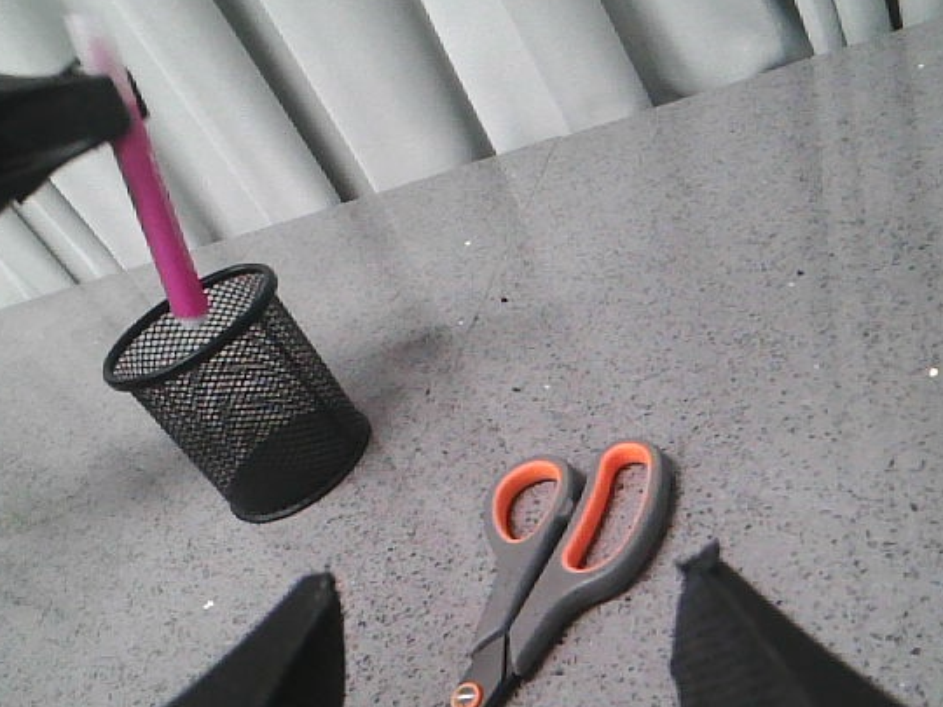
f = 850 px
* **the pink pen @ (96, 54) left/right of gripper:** left
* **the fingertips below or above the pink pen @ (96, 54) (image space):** below
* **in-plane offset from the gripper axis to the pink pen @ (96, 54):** left: 160 millimetres and up: 77 millimetres
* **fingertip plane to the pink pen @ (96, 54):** 267 millimetres
